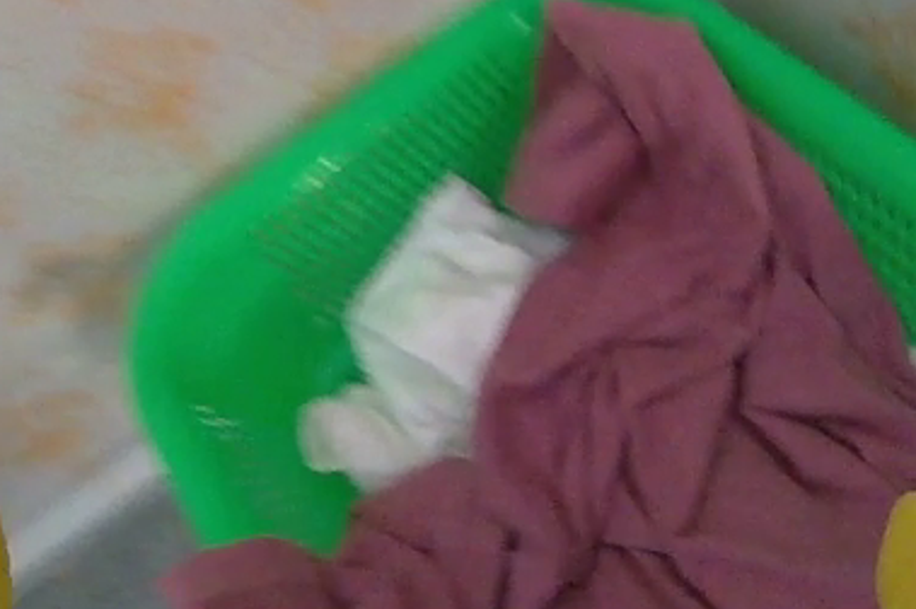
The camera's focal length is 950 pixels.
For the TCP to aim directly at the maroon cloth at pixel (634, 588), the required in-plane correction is 63 mm to the right and 177 mm down.
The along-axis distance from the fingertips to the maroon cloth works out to 146 mm.
